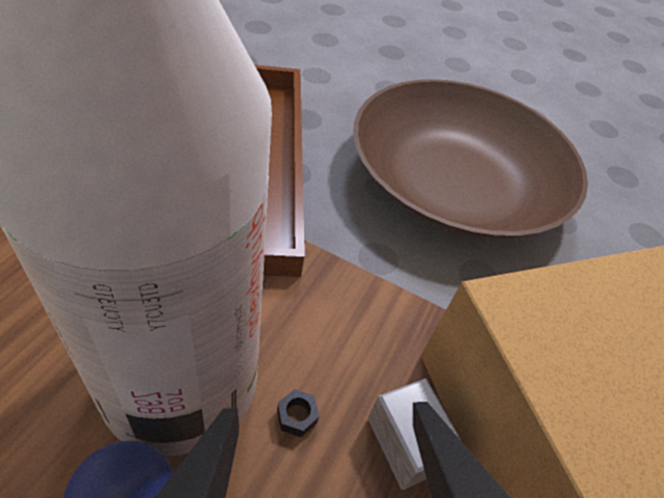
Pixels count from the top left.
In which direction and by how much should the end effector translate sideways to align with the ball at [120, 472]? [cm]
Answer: 6.7 cm left
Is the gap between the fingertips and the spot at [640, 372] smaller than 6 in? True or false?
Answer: true
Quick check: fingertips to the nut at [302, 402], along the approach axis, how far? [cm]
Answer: 4.1 cm
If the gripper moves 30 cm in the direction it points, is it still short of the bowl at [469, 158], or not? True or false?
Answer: false
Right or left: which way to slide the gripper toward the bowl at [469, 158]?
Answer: right
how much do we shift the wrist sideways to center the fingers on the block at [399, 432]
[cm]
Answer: 2.9 cm right
